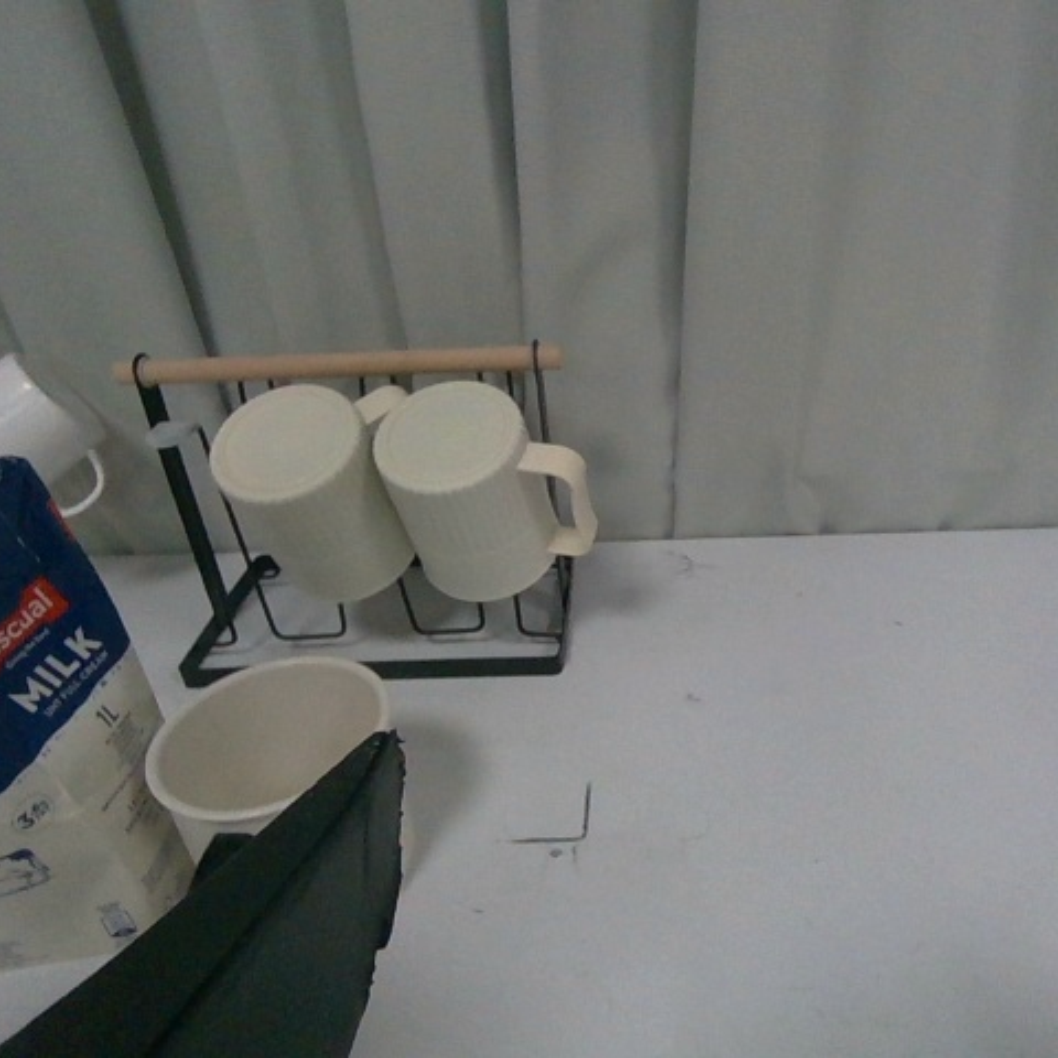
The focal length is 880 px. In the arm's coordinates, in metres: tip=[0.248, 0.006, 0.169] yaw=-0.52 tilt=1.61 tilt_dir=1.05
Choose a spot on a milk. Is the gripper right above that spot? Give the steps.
Milk: at (42, 724)
Going straight down, the gripper lands: below the image
Gap right in the image ≈ -0.227 m
Gap up in the image ≈ 0.159 m
Image right, in the arm's axes = (cos(yaw), sin(yaw)) = (cos(-0.52), sin(-0.52)) = (0.868, -0.497)
Image up, in the arm's axes = (-sin(yaw), cos(yaw)) = (0.497, 0.868)
Move = gap right · image right + gap up · image up = -0.227 · (0.868, -0.497) + 0.159 · (0.497, 0.868) = (-0.118, 0.251) m
New position = tip + move = (0.248, 0.006) + (-0.118, 0.251) = (0.130, 0.257) m
Distance to move = √((-0.118)² + 0.251²) = 0.277 m
Lined up (within 0.02 m)? 0.277 ≥ 0.02, so no
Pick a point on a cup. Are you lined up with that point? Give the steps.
Cup: at (267, 743)
Going straight down, the gripper lands: below the image
Gap right in the image ≈ -0.193 m
Gap up in the image ≈ 0.233 m
Image right, in the arm's axes = (cos(yaw), sin(yaw)) = (cos(-0.52), sin(-0.52)) = (0.868, -0.497)
Image up, in the arm's axes = (-sin(yaw), cos(yaw)) = (0.497, 0.868)
Move = gap right · image right + gap up · image up = -0.193 · (0.868, -0.497) + 0.233 · (0.497, 0.868) = (-0.052, 0.298) m
New position = tip + move = (0.248, 0.006) + (-0.052, 0.298) = (0.196, 0.304) m
Distance to move = √((-0.052)² + 0.298²) = 0.303 m
Lined up (within 0.02 m)? 0.303 ≥ 0.02, so no
